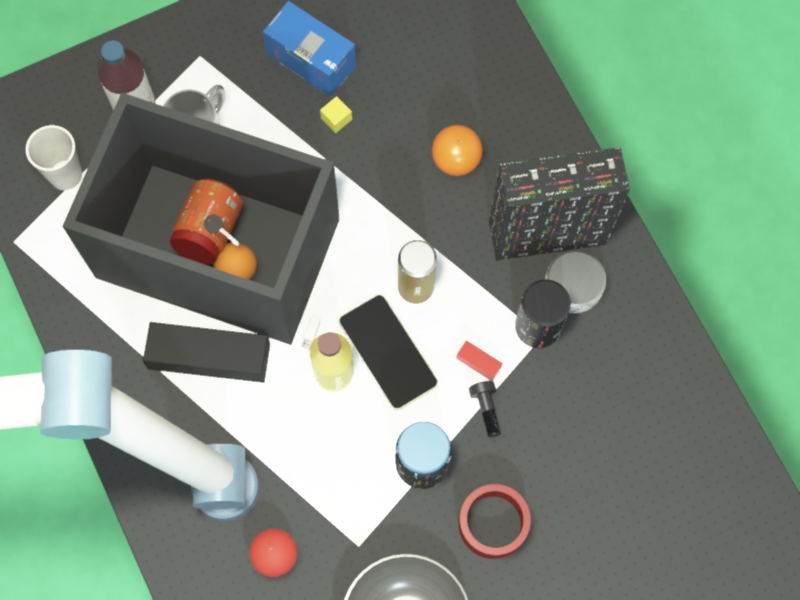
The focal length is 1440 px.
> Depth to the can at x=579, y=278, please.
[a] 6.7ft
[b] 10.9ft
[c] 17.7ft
[a] 6.7ft
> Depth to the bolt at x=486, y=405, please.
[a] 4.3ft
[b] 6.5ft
[b] 6.5ft
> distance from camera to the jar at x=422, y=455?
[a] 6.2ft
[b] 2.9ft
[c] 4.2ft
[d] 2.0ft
[a] 6.2ft
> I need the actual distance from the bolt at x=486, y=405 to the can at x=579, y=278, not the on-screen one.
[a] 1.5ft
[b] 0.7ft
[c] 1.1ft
[b] 0.7ft
